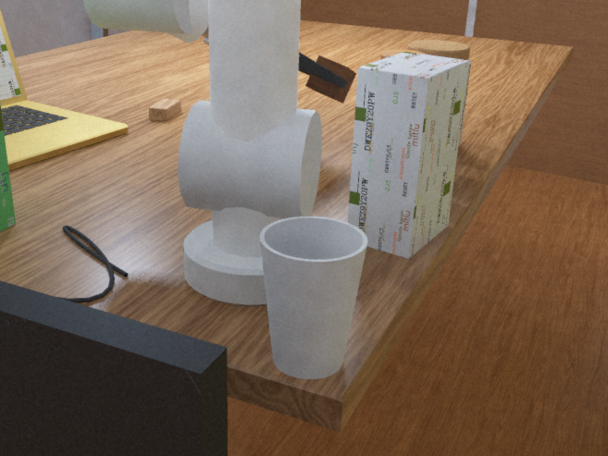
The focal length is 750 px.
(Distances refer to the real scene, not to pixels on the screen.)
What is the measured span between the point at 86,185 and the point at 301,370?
436 mm

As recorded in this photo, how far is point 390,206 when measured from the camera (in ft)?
2.284

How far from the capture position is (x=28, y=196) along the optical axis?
31.91 inches

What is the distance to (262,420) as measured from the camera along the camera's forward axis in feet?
5.425

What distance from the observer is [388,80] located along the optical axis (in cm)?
65.5

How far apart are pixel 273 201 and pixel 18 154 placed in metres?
0.458

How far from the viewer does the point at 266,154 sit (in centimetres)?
57.1

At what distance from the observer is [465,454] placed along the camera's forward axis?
158.2cm

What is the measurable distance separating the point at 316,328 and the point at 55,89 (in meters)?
0.914

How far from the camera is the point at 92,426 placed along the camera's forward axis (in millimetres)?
312

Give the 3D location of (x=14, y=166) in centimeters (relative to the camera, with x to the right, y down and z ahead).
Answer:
(-34.6, -7.4, 88.1)

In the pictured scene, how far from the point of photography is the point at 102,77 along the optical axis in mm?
1340

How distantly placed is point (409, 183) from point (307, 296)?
0.228 metres

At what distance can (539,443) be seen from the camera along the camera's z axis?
1626mm

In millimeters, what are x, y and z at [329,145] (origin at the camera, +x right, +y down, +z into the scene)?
(35, -112, 1016)

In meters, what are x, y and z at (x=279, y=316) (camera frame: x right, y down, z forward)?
(-0.016, 0.060, 0.506)

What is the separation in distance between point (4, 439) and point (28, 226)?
43.2 cm
